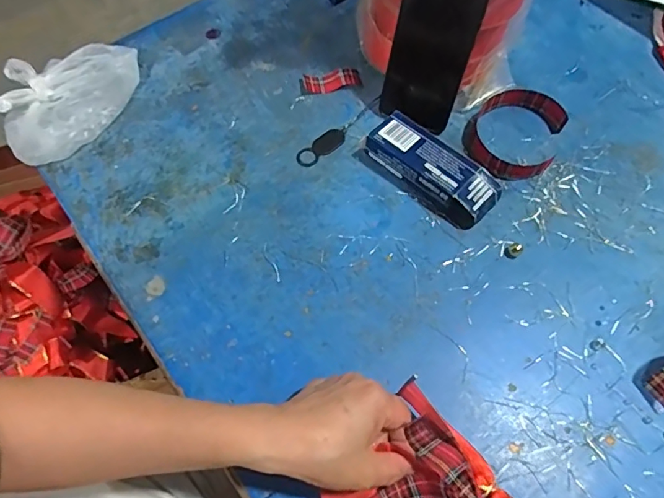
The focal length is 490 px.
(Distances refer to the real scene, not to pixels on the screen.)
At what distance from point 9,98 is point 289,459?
0.48m

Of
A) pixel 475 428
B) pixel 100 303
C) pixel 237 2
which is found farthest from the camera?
pixel 100 303

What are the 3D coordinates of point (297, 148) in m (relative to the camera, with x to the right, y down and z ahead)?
(-0.038, -0.110, 0.531)

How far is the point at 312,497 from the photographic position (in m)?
0.39

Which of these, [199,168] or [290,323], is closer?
[290,323]

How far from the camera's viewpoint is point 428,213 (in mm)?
495

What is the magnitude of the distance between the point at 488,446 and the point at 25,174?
3.340ft

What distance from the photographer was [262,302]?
0.46m

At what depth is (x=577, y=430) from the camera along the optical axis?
1.322 feet

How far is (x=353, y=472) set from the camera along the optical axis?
328mm

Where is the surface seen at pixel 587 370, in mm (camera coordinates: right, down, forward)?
(223, 106, 424)

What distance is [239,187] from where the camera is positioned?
0.51 metres

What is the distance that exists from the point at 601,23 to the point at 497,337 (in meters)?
0.44

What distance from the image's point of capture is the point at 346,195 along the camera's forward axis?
19.91 inches

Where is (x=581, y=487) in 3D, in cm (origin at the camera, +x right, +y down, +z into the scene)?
(19.8, 18.9, 38.5)

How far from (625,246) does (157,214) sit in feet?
1.54

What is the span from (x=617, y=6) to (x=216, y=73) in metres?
0.51

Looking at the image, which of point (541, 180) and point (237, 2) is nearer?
point (541, 180)

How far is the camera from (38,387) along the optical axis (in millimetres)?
326

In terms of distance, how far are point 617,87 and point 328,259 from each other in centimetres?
39.9

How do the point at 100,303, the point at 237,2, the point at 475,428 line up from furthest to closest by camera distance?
the point at 100,303, the point at 237,2, the point at 475,428

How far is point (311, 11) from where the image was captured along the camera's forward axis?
25.04 inches

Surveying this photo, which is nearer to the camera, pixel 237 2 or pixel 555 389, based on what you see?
pixel 555 389
